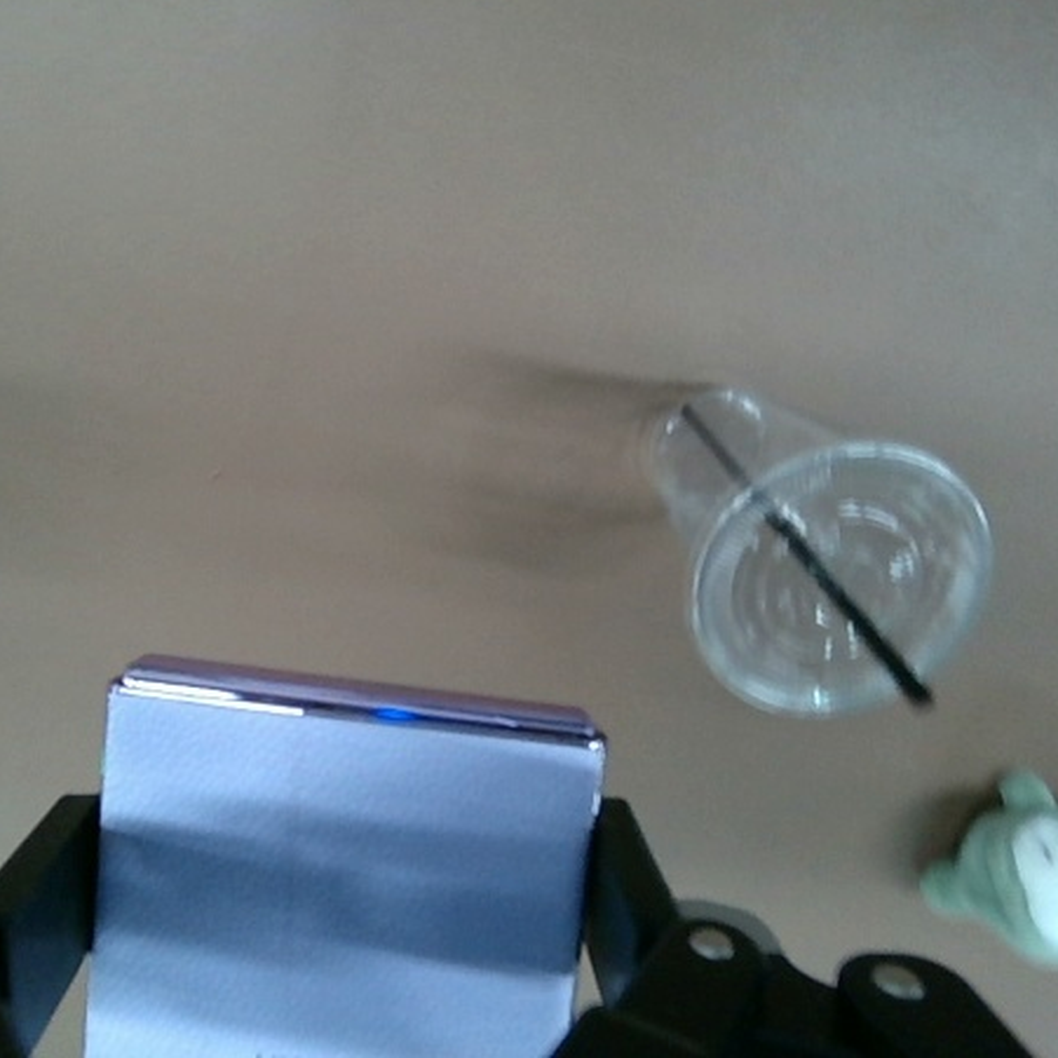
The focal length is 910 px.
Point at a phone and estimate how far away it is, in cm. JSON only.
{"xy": [341, 864], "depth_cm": 13.2}
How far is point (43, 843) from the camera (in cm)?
13.3
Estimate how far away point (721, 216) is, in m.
0.392
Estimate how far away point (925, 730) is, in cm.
49.2
